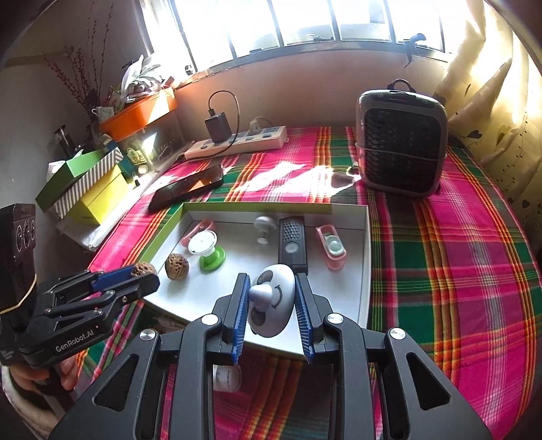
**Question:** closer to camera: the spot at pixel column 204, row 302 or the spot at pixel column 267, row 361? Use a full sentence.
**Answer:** Measured from the camera, the closer of the spot at pixel column 204, row 302 and the spot at pixel column 267, row 361 is the spot at pixel column 267, row 361.

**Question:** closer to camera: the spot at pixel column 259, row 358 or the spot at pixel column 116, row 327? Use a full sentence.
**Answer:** Measured from the camera, the closer of the spot at pixel column 259, row 358 and the spot at pixel column 116, row 327 is the spot at pixel column 259, row 358.

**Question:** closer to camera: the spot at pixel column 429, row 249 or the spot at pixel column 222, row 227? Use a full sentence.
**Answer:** Measured from the camera, the closer of the spot at pixel column 429, row 249 and the spot at pixel column 222, row 227 is the spot at pixel column 429, row 249.

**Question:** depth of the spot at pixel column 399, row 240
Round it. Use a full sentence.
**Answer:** In this image, the depth of the spot at pixel column 399, row 240 is roughly 19 centimeters.

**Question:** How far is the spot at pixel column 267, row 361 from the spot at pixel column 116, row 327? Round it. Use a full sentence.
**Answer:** Between the spot at pixel column 267, row 361 and the spot at pixel column 116, row 327, the distance is 20 centimeters.

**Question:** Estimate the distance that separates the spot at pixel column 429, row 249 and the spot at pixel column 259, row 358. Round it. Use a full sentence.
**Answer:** The Euclidean distance from the spot at pixel column 429, row 249 to the spot at pixel column 259, row 358 measures 20 centimeters.

